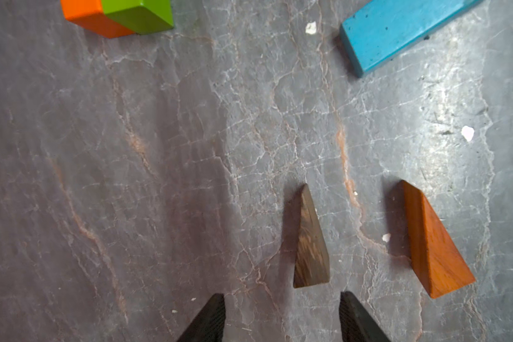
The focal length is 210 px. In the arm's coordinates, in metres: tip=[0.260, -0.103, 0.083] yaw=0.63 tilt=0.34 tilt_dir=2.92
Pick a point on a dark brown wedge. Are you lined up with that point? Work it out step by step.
Dark brown wedge: pixel (309, 245)
Going straight down, the gripper lands at: (297, 251)
Gap right in the picture: about 0.008 m
Gap up in the picture: about 0.004 m
Picture right, in the arm's axes = (cos(yaw), sin(yaw)) = (cos(0.63), sin(0.63)) = (0.808, 0.589)
Picture up, in the arm's axes = (-sin(yaw), cos(yaw)) = (-0.589, 0.808)
Move = gap right * picture right + gap up * picture up = 0.008 * (0.808, 0.589) + 0.004 * (-0.589, 0.808) = (0.004, 0.008) m
Target = tip + move = (0.260, -0.103) + (0.004, 0.008) = (0.264, -0.095) m
Length of the move = sqrt(0.004^2 + 0.008^2) = 0.009 m
Lined up (within 0.02 m)? 0.009 < 0.02, so yes
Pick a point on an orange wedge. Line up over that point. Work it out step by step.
Orange wedge: pixel (434, 248)
Going straight down, the gripper lands at: (297, 251)
Gap right in the picture: about 0.079 m
Gap up in the picture: about 0.010 m
Picture right, in the arm's axes = (cos(yaw), sin(yaw)) = (cos(0.63), sin(0.63)) = (0.808, 0.589)
Picture up, in the arm's axes = (-sin(yaw), cos(yaw)) = (-0.589, 0.808)
Move = gap right * picture right + gap up * picture up = 0.079 * (0.808, 0.589) + 0.010 * (-0.589, 0.808) = (0.058, 0.055) m
Target = tip + move = (0.260, -0.103) + (0.058, 0.055) = (0.318, -0.048) m
Length of the move = sqrt(0.058^2 + 0.055^2) = 0.080 m
Lined up already (within 0.02 m)? 0.080 >= 0.02, so no
